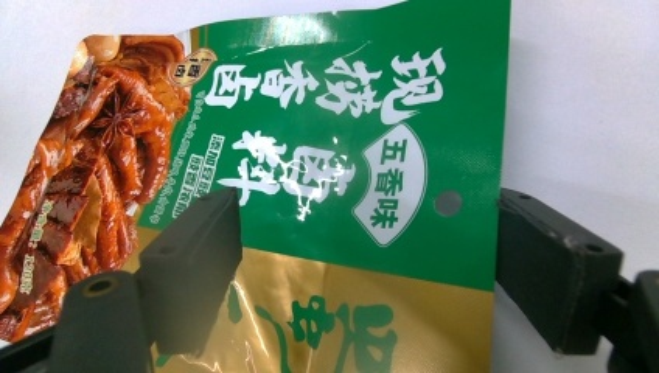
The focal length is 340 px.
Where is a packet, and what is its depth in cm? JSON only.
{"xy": [339, 120], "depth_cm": 12.8}
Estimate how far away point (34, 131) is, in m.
0.197
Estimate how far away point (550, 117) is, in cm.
11.7
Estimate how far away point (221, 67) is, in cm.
15.4
